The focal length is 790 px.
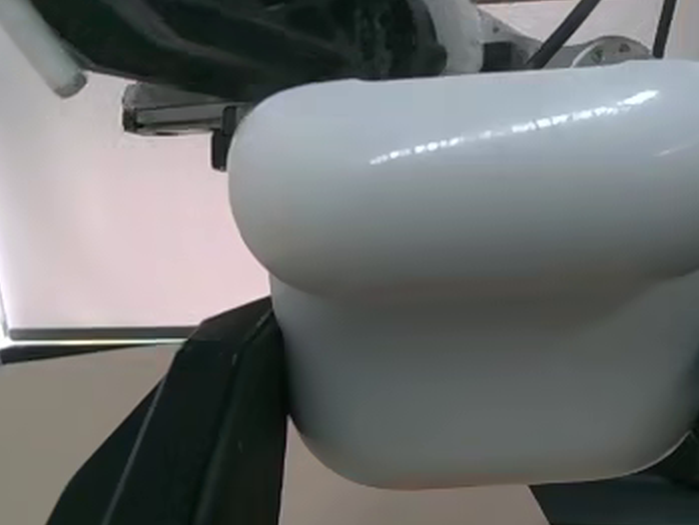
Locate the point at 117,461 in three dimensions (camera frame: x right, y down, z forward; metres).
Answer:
(-0.019, 0.017, 0.068)

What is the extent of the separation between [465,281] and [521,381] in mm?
16

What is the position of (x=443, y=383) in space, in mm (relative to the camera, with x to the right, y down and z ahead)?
(11, 14, 88)

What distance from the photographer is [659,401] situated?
0.281 ft

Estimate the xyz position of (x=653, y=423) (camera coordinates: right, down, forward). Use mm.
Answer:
(35, 18, 87)

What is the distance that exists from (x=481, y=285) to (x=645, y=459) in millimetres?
31

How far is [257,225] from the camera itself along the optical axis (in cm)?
8.0

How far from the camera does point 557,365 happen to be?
86 millimetres

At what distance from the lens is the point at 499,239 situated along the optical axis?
0.246 feet

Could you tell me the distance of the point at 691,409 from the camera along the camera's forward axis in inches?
3.46

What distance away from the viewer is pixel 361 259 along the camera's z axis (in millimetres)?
77

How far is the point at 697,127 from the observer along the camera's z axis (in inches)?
2.85

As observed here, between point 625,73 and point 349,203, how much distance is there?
30mm

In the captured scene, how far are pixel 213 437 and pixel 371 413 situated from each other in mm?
25

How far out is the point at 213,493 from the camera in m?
0.064

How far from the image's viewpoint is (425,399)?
8.9 cm

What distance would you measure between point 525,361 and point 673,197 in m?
0.025
